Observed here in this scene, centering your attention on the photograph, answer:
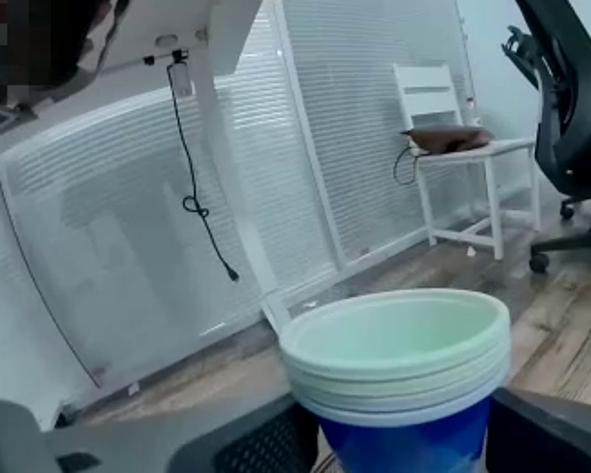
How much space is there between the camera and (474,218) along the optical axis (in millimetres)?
1318

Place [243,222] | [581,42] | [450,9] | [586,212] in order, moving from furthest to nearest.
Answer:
[450,9] > [586,212] > [243,222] > [581,42]

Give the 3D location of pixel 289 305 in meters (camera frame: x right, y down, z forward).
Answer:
(-0.032, 0.273, 1.106)

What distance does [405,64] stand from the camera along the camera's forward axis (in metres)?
1.134

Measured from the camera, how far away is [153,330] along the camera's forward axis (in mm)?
1000

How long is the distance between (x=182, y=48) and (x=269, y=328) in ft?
2.870

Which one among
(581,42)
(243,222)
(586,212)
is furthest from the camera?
(586,212)

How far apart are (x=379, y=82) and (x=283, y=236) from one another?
802 millimetres

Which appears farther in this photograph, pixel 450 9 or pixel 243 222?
pixel 450 9

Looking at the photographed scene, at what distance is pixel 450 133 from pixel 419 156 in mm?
212

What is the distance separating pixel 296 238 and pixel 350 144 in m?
0.455

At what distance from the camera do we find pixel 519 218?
98.7 cm

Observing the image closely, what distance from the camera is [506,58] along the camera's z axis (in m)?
1.328

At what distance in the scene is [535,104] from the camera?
148.2cm

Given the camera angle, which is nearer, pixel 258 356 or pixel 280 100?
pixel 258 356

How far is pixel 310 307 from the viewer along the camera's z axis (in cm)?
105.3

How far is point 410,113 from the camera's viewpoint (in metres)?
1.071

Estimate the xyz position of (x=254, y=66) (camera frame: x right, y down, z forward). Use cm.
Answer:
(-18.5, -62.4, 98.4)

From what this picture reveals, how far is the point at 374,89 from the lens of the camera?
3.661ft

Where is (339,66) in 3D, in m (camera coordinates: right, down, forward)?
(0.142, -0.715, 1.058)

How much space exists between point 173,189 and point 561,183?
117.0cm

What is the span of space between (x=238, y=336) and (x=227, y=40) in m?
0.933

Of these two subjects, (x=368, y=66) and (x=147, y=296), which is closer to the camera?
(x=147, y=296)
